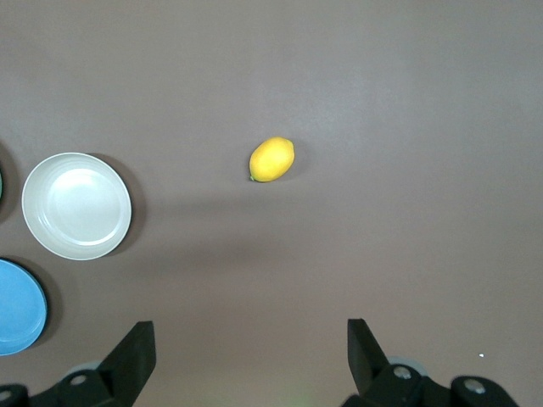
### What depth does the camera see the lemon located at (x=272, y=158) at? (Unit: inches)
I'd say 21.1 inches.

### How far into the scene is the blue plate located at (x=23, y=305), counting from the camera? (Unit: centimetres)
Its depth is about 62.9 centimetres.

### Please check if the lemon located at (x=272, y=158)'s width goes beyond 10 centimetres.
no

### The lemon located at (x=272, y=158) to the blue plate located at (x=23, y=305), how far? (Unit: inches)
About 22.1 inches.

